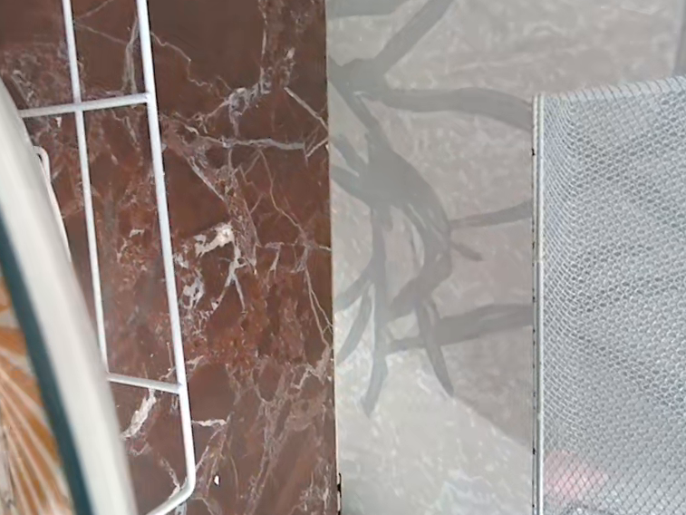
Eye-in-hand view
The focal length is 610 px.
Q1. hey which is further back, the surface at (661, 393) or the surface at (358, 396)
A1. the surface at (358, 396)

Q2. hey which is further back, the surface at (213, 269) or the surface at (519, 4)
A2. the surface at (519, 4)

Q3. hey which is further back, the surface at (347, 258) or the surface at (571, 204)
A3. the surface at (347, 258)

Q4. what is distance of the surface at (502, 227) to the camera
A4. roughly 0.682 m

